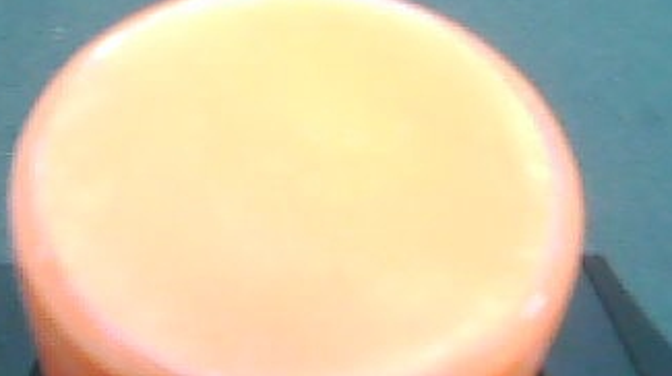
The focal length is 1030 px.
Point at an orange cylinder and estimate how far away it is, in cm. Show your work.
Position in the image: (298, 246)
Edge pixels: (21, 277), (577, 277)
Size in pixels = 577 - 21 = 556 px
True size ≈ 4.3 cm
Distance from the camera = focal length · true size / size in pixels = 1030 · 4.3 / 556 = 8.0 cm
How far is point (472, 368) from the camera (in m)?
0.073
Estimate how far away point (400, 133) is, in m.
0.088
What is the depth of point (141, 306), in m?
0.075
